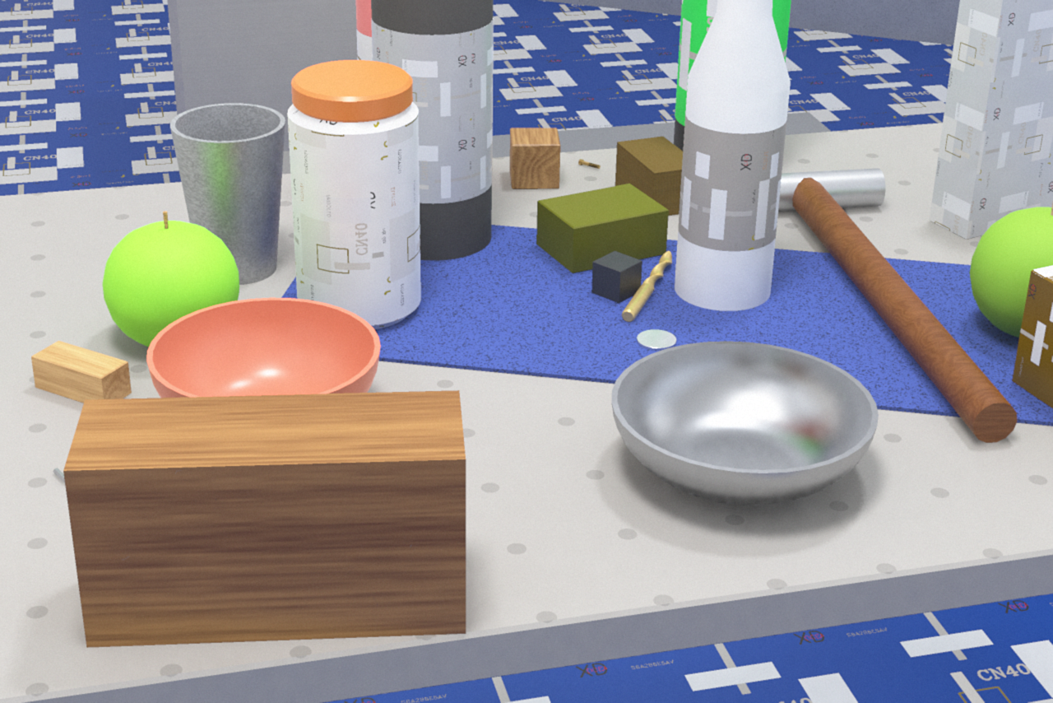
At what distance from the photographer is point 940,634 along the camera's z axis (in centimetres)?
200.4

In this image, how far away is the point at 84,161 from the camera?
329.4 cm

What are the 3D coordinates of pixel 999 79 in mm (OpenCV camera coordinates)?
(306, -176, 1086)

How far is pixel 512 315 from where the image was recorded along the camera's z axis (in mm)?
1018

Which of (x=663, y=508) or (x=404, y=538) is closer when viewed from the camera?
(x=404, y=538)

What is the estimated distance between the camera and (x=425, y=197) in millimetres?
1066

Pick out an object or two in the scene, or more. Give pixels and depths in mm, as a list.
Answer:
- cube (535, 158): 1190 mm

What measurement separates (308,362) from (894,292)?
0.352 meters

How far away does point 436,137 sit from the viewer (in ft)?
3.434

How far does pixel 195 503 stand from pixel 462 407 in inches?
9.71

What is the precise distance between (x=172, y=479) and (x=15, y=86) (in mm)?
3202

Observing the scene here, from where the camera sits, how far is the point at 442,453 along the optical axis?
2.318 feet

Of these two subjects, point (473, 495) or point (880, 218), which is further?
point (880, 218)

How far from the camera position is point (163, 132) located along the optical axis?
3441 millimetres

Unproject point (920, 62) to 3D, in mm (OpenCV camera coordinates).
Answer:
(921, -675, 3929)

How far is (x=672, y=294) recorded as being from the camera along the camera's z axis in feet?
3.439

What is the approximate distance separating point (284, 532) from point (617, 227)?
1.388 ft

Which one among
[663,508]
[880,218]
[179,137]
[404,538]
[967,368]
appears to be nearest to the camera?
[404,538]
